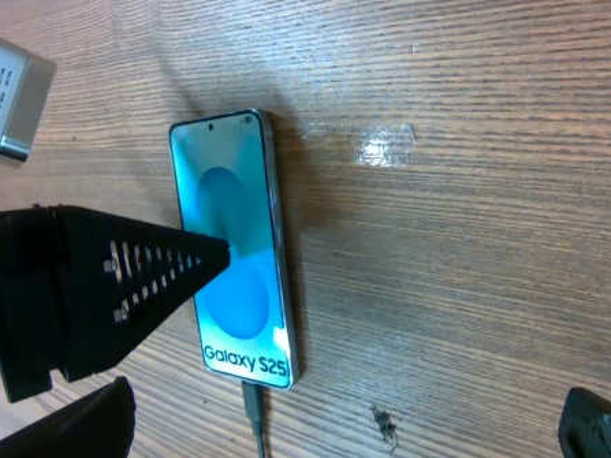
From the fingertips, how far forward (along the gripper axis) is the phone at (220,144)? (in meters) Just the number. 0.150
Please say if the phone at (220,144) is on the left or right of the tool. left
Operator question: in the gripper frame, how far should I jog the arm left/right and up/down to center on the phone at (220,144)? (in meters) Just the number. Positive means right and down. (-0.065, -0.025)
